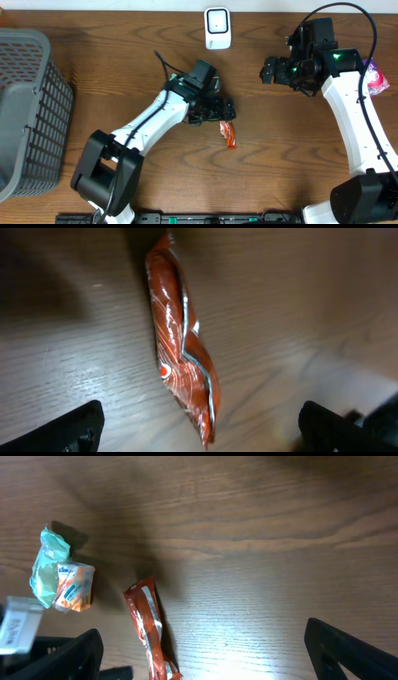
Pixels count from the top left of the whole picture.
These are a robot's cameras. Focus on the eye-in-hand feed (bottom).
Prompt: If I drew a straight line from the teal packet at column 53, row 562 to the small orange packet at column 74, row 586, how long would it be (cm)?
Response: About 4.9 cm

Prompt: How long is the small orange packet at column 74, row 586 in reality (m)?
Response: About 0.076 m

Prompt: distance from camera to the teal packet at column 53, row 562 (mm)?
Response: About 312 mm

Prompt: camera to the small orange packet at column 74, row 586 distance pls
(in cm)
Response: About 31.1 cm

